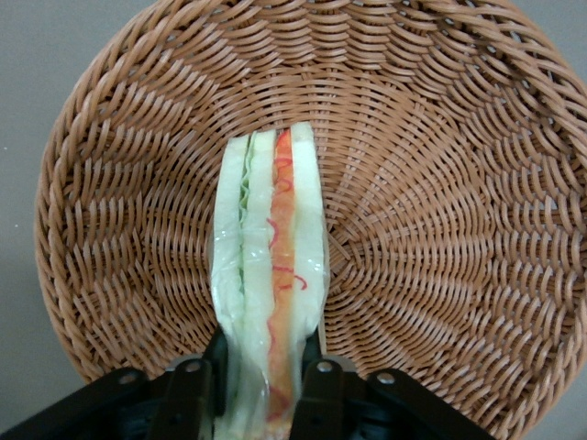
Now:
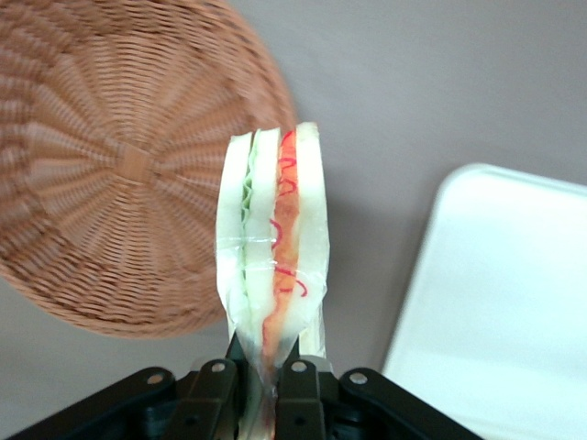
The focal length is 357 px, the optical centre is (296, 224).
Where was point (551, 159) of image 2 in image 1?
out of view
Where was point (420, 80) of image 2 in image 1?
out of view
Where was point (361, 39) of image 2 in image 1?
out of view
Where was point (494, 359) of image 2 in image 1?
out of view
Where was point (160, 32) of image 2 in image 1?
[440, 104]
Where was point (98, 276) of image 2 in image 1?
hidden
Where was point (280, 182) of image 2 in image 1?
moved
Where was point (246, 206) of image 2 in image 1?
moved
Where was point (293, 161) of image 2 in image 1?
moved
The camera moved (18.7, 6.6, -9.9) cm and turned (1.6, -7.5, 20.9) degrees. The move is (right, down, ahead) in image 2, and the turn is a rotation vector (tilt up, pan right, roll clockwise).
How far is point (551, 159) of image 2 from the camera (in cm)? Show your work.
Match in image 1: out of view, so can't triangulate
Estimated depth ~ 30.3 cm
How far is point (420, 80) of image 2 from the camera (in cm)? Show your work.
Match in image 1: out of view, so can't triangulate
Estimated depth ~ 29.7 cm
